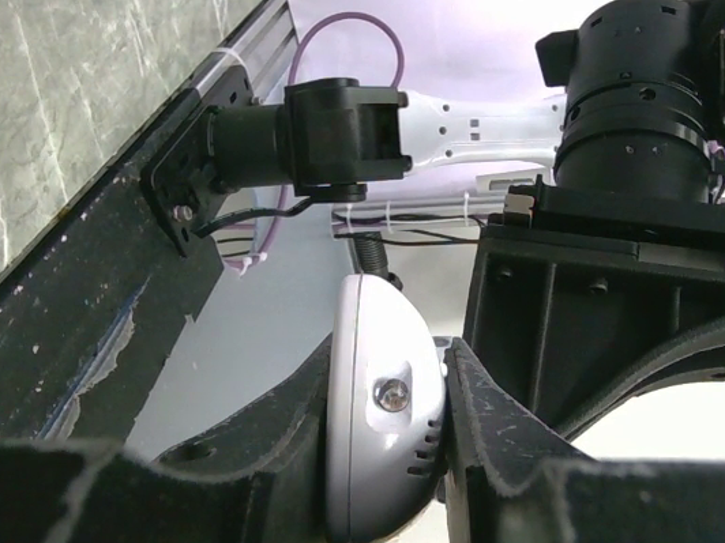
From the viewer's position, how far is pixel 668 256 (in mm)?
177

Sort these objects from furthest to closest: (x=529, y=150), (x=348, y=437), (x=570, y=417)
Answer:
(x=529, y=150) > (x=570, y=417) > (x=348, y=437)

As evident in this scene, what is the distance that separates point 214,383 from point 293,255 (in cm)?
22.2

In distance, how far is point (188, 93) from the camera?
0.46 metres

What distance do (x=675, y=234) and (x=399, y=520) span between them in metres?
0.13

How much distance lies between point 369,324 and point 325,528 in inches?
1.32

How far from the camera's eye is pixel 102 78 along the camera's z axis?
1.201ft

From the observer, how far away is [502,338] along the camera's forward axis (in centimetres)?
18.3

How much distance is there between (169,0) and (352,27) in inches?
11.24

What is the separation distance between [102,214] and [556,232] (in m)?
0.27

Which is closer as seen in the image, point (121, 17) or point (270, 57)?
point (121, 17)

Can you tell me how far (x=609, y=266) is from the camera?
172mm

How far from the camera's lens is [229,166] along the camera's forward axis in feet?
1.50

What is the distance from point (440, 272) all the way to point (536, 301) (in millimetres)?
884

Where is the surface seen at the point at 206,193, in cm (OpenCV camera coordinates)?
(-11.4, -5.7, 45.1)

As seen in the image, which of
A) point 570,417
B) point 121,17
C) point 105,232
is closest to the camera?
point 570,417

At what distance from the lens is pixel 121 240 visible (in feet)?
1.22

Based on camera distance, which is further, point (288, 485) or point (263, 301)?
point (263, 301)

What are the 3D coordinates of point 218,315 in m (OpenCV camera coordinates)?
(-0.112, 0.035, 0.481)

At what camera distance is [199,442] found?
8.2 cm

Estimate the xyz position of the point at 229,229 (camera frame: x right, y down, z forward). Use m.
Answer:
(-0.110, -0.035, 0.511)

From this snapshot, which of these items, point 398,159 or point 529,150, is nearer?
point 398,159

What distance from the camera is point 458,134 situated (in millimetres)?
451
